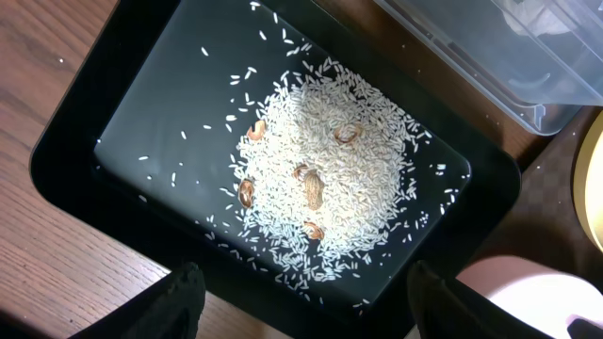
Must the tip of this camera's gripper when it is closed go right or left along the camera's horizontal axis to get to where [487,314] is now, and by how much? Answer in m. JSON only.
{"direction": "right", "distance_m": 0.038}

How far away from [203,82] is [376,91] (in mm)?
123

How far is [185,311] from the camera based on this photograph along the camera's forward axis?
81 millimetres

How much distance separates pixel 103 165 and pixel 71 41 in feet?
0.279

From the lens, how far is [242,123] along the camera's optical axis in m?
0.218

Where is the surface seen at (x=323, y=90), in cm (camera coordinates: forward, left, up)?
(21.7, -1.4, 5.6)

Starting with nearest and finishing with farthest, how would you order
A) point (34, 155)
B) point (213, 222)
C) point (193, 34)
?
point (34, 155), point (193, 34), point (213, 222)

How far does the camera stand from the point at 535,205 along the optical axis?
24.9cm

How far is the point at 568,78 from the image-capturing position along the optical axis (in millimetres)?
173

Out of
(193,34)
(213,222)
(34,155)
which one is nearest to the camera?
(34,155)

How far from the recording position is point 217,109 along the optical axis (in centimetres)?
21.5

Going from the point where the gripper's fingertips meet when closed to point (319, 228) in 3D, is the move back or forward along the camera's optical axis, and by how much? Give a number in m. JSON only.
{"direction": "forward", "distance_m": 0.140}

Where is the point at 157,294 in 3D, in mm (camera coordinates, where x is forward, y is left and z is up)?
(71, 34, -29)

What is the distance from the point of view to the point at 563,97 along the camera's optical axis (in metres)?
0.195

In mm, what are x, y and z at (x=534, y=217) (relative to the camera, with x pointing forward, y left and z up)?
(251, -191, -40)

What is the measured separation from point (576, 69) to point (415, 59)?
0.092m

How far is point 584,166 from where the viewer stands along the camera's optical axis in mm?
239

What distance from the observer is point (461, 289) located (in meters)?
0.072

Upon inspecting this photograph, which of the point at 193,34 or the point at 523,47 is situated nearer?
the point at 523,47

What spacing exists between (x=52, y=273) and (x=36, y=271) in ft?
0.038

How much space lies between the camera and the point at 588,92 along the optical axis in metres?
0.171

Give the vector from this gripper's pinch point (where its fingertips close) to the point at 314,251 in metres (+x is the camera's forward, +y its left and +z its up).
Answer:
(0.147, -0.009, -0.031)

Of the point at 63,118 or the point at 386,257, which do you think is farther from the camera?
the point at 386,257

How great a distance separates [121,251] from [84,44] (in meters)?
0.151

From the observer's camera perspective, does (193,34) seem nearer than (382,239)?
Yes

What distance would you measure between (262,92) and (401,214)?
5.56 inches

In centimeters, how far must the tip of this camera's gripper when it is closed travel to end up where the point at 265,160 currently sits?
13.7
